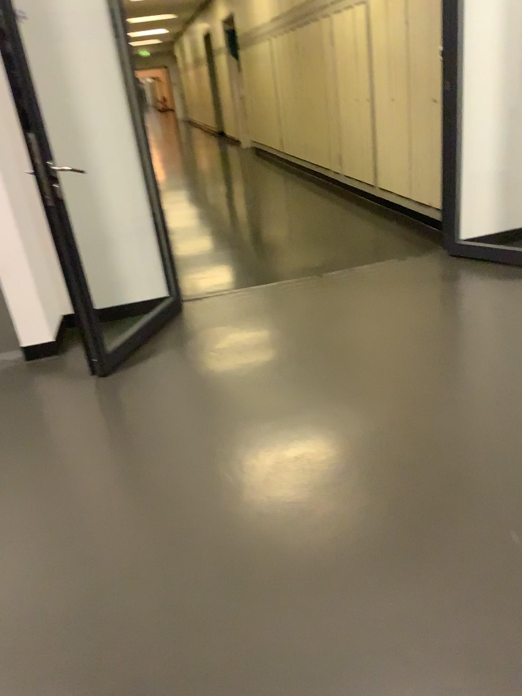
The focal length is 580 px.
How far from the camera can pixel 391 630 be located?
146 centimetres

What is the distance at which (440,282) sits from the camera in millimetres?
3734

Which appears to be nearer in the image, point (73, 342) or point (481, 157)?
point (73, 342)

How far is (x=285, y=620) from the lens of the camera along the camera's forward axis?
153 centimetres

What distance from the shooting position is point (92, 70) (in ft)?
10.6

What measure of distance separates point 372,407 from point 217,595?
3.60 feet

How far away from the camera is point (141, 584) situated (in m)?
1.71

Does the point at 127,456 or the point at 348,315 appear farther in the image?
the point at 348,315

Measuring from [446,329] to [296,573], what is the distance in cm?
185

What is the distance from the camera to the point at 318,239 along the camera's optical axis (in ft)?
14.5

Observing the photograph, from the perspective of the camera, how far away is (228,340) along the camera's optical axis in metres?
3.28

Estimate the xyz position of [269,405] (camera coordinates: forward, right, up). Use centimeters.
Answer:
(257, 4, -29)

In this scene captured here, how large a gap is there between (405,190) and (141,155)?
2.23m

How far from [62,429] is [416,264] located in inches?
104

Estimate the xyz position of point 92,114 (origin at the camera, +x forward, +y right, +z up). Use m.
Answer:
(3.33, -0.97, 1.31)

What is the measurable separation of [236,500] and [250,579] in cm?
37

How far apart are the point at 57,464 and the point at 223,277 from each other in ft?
7.46

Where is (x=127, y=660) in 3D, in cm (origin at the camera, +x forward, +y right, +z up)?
(149, -34, -83)

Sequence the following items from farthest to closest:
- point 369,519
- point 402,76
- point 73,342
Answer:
point 402,76 > point 73,342 > point 369,519

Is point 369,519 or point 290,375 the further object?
point 290,375

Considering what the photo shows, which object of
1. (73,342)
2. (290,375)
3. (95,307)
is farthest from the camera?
(95,307)

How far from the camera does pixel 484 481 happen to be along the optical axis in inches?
75.9

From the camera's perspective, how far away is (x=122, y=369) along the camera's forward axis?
311cm
